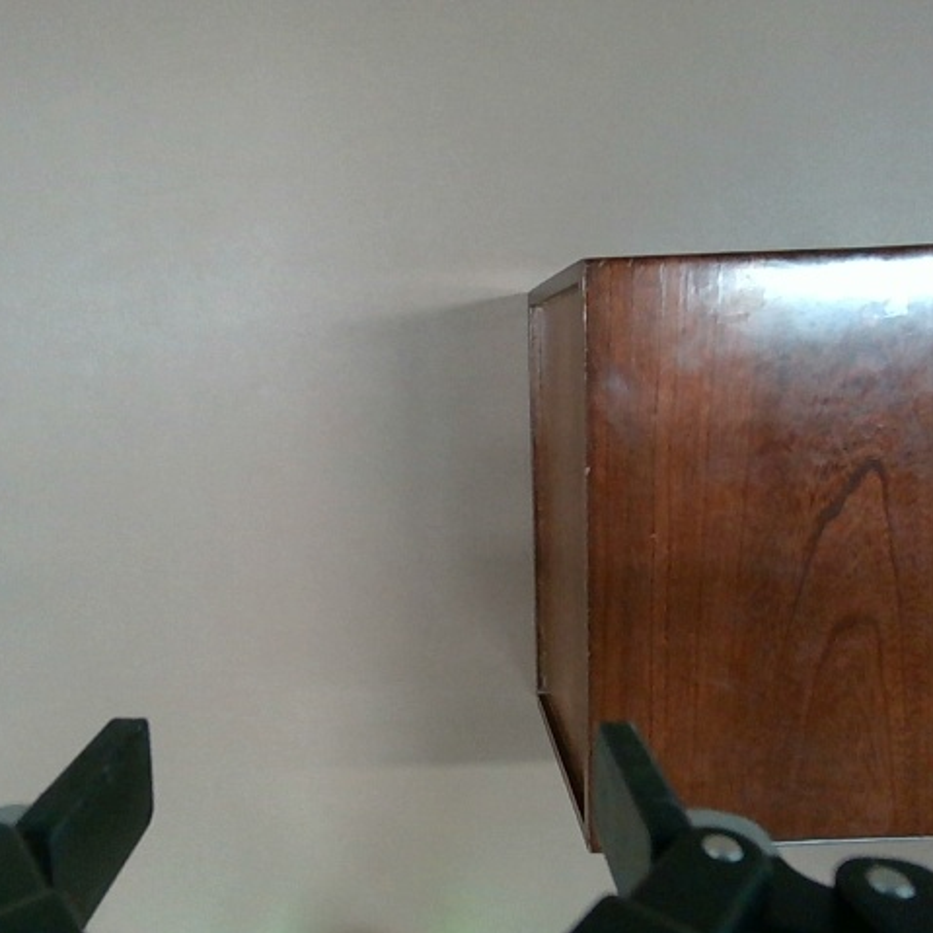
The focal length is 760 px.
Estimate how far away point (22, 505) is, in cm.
63.5
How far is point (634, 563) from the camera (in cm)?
42.2
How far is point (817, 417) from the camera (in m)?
0.410
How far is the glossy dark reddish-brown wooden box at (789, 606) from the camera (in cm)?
44.1
